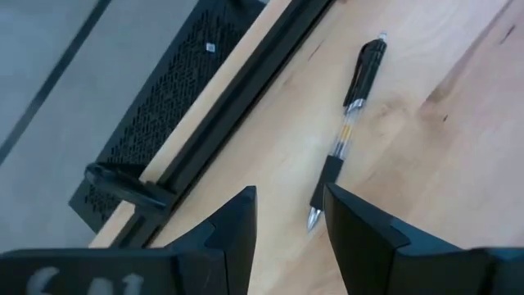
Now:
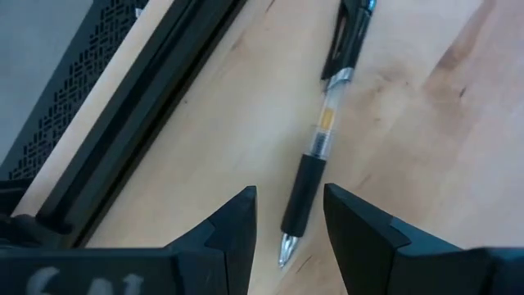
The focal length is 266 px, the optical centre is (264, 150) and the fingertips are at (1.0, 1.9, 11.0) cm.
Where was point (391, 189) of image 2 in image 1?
[390, 184]
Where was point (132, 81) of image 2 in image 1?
[218, 106]
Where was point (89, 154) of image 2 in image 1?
[187, 152]
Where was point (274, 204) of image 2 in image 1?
[306, 188]
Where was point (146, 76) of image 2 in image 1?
[228, 102]
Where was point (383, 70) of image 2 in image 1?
[387, 101]
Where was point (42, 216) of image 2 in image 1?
[160, 183]
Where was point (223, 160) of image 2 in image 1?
[274, 156]
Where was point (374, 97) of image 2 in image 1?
[380, 119]
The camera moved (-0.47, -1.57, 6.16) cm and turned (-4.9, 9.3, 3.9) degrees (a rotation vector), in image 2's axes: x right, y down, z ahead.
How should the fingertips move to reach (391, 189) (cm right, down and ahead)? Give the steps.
Same point in image 1: (390, 184)
Lens distortion: small
With the camera's turn undone = (390, 184) rotated by (4.9, -9.3, -3.9) degrees = (341, 153)
Parallax in x = 341 - 391 = -50 px
Pixels from centre = 341 - 264 = 77 px
Depth = (focal length * move right - pixels from centre * move ahead) / parallax = (266 * (-0.47) - 77 * 6.16) / (-50) = (-125.02 - 474.32) / (-50) = -599.34 / (-50) = 12.0 cm
Right of the camera = (x - centre x) * depth / focal length = (391 - 264) * 12.0 / 266 = 5.7 cm
Down from the camera = (y - centre y) * depth / focal length = (189 - 150) * 12.0 / 266 = 1.8 cm
From the fingertips = (right, down, depth) - fingertips = (5.7, 1.8, 12.0) - (1.0, 1.9, 11.0) = (4.7, -0.1, 1.0) cm
Between the fingers? maybe
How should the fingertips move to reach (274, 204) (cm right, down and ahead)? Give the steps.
Same point in image 1: (306, 188)
Lens distortion: small
With the camera's turn undone = (306, 188) rotated by (4.9, -9.3, -3.9) degrees = (264, 163)
Parallax in y = 163 - 204 = -41 px
Pixels from centre = 163 - 150 = 13 px
Depth = (focal length * move down - pixels from centre * move ahead) / parallax = (266 * (-1.57) - 13 * 6.16) / (-41) = (-417.62 - 80.08) / (-41) = -497.7 / (-41) = 12.1 cm
Right of the camera = (x - centre x) * depth / focal length = (274 - 264) * 12.1 / 266 = 0.5 cm
Down from the camera = (y - centre y) * depth / focal length = (204 - 150) * 12.1 / 266 = 2.5 cm
From the fingertips = (right, down, depth) - fingertips = (0.5, 2.5, 12.1) - (1.0, 1.9, 11.0) = (-0.5, 0.6, 1.1) cm
Between the fingers? maybe
